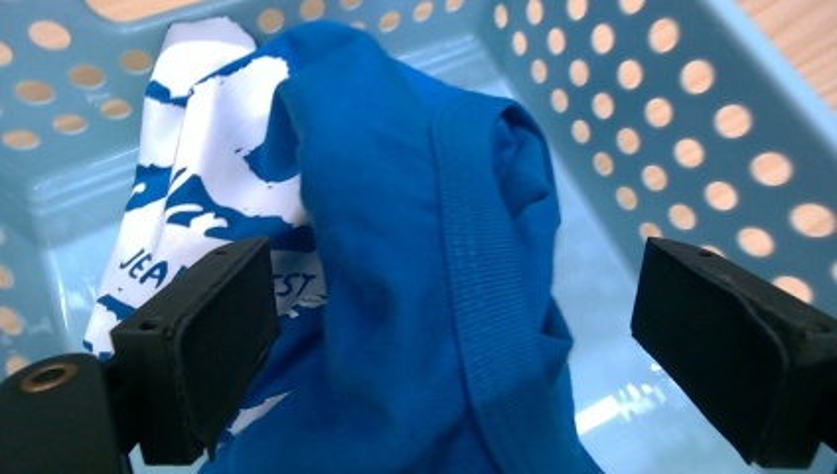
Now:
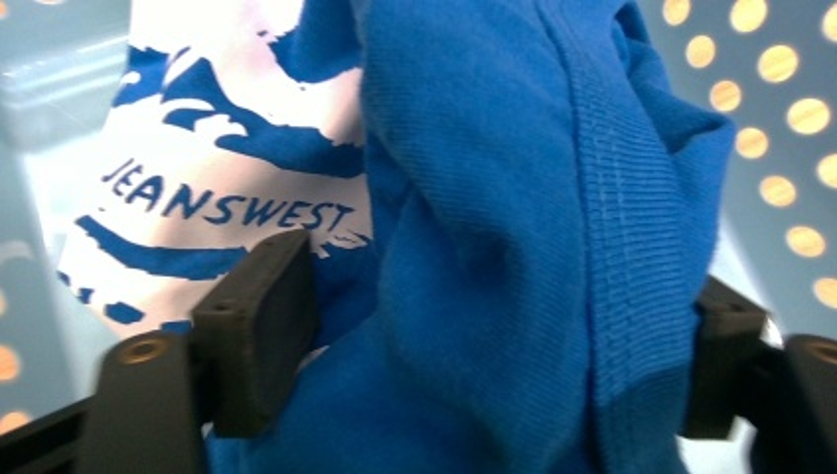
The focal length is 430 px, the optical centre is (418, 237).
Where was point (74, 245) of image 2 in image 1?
[97, 318]
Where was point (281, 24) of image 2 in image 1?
[252, 142]
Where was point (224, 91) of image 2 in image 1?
[210, 196]
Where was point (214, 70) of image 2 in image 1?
[203, 182]
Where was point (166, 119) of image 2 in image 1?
[169, 220]
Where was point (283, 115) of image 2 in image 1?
[254, 209]
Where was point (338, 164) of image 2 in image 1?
[299, 242]
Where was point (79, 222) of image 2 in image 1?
[101, 300]
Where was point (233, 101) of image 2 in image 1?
[218, 202]
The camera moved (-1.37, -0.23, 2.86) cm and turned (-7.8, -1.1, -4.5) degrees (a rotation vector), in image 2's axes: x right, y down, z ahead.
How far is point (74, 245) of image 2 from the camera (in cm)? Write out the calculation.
Match in image 1: (97, 318)
Lens distortion: small
With the camera's turn undone = (97, 318) rotated by (7.8, 1.1, 4.5) degrees = (110, 234)
Disparity in x = 110 − 74 = 36 px
Pixels from centre = 110 − 418 = -308 px
Depth = (focal length × move right − pixels from centre × move ahead) / disparity = (430 × (-1.37) − (-308) × 2.86) / 36 = (-589.1 − (-880.88)) / 36 = 291.78 / 36 = 8.1 cm
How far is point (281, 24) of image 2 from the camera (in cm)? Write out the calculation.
Match in image 1: (252, 142)
Lens distortion: small
With the camera's turn undone = (252, 142) rotated by (7.8, 1.1, 4.5) degrees = (265, 66)
Disparity in y = 66 − 24 = 42 px
Pixels from centre = 66 − 237 = -171 px
Depth = (focal length × move down − pixels from centre × move ahead) / disparity = (430 × (-0.23) − (-171) × 2.86) / 42 = (-98.9 − (-489.06)) / 42 = 390.16 / 42 = 9.3 cm
